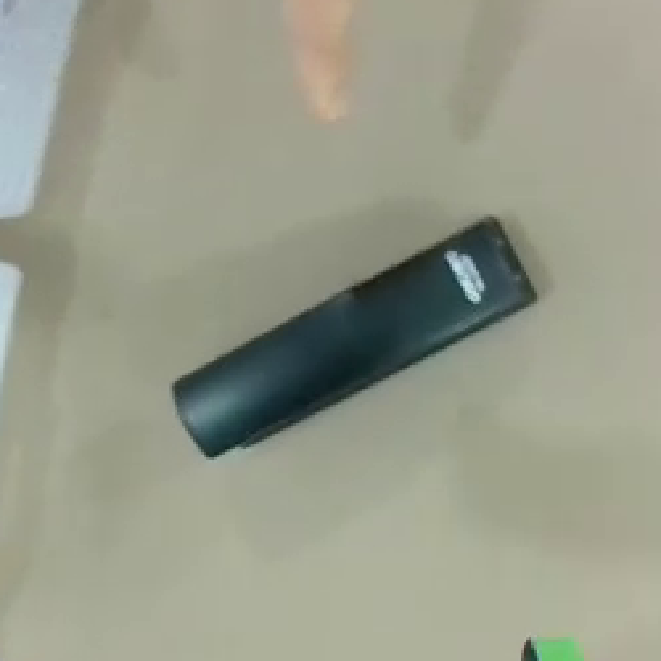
What's the span of the stapler at <352, 339> along its longest direction?
Options: 11.6 centimetres | 23.3 centimetres
Answer: 11.6 centimetres
Tell me the distance between the camera and the stapler at <352, 339>.
Options: 28.7 centimetres | 56.6 centimetres | 40.3 centimetres | 20.4 centimetres
Answer: 28.7 centimetres
need width of the stapler at <352, 339>
Options: 5.2 centimetres | 2.9 centimetres | 9.1 centimetres
Answer: 2.9 centimetres
